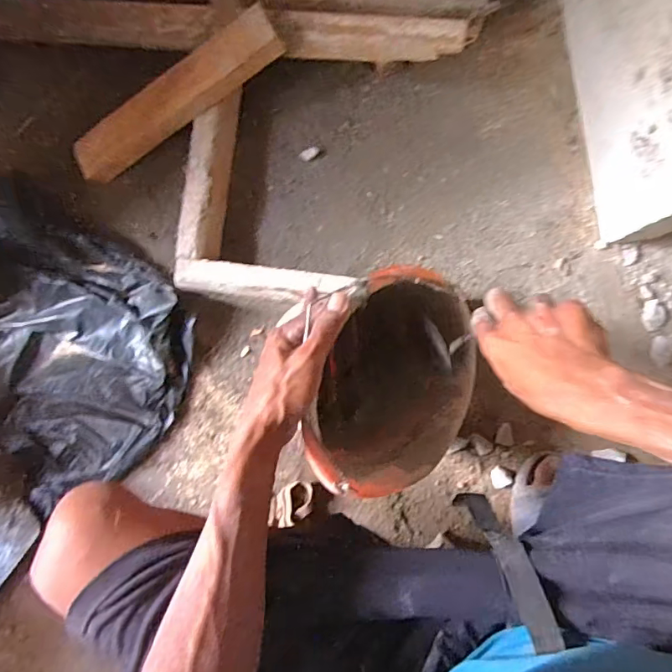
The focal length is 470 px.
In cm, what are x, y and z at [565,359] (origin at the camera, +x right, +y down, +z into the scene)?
(17.3, 1.7, 35.6)

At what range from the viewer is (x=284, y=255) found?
680 millimetres

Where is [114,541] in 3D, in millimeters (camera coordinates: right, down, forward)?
(-177, 165, 378)

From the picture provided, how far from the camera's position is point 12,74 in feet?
2.395

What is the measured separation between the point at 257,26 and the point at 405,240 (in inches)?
13.05

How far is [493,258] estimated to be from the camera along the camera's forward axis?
2.254 ft

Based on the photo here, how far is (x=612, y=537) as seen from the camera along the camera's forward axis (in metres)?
0.392

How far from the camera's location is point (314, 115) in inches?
27.83

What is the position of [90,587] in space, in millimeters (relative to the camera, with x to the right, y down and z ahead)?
(-185, 190, 355)

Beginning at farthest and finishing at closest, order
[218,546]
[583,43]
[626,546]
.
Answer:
1. [583,43]
2. [626,546]
3. [218,546]

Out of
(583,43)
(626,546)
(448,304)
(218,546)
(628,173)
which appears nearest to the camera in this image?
(218,546)

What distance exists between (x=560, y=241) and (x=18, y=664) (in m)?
0.966

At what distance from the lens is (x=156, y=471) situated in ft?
2.173

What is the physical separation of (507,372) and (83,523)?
36.1cm

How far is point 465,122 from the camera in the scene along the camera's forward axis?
2.292 ft

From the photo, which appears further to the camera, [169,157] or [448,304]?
[169,157]

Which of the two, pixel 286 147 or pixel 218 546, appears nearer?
pixel 218 546

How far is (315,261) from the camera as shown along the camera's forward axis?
68.2 cm

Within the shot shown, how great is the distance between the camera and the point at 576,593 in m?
0.383

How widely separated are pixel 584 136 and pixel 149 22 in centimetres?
64.3

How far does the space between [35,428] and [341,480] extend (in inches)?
19.24

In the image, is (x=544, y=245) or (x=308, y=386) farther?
(x=544, y=245)

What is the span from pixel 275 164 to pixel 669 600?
2.163ft
